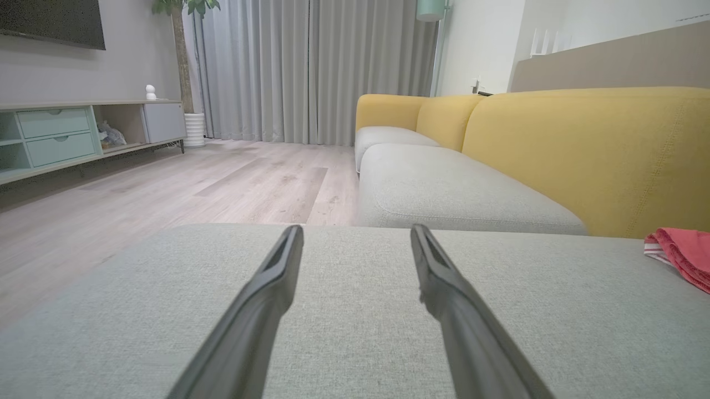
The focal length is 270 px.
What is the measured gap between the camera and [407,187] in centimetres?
75.3

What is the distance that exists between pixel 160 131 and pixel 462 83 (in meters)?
2.617

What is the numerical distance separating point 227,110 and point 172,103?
112.5 centimetres

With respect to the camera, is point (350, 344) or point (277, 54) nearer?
point (350, 344)

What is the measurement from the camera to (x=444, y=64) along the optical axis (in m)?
2.863

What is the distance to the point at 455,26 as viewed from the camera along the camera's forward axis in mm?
2610

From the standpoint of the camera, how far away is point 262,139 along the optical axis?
11.589 ft

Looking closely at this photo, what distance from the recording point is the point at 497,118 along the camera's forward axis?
4.108 ft

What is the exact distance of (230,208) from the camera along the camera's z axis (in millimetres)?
1426

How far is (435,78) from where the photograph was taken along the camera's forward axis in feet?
10.357

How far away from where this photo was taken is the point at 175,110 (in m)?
2.362

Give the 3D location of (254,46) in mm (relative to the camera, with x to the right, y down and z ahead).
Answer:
(-1191, -1949, 3156)

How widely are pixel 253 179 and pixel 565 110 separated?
176.9cm

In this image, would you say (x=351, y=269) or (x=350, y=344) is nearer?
(x=350, y=344)

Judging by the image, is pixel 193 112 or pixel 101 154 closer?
pixel 101 154

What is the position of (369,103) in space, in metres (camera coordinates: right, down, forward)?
(0.145, -1.076, 2.693)

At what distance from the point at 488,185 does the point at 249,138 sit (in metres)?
3.385
